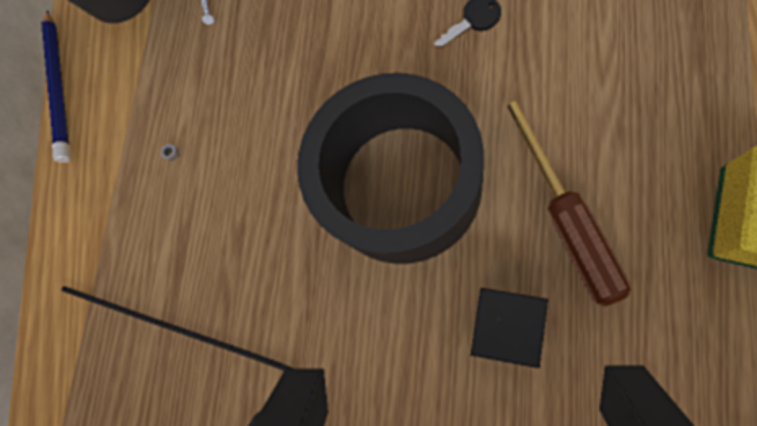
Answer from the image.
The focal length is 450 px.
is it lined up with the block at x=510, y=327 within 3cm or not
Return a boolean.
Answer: False
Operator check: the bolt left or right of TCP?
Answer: left
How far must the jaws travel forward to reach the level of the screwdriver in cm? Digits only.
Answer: 14.0
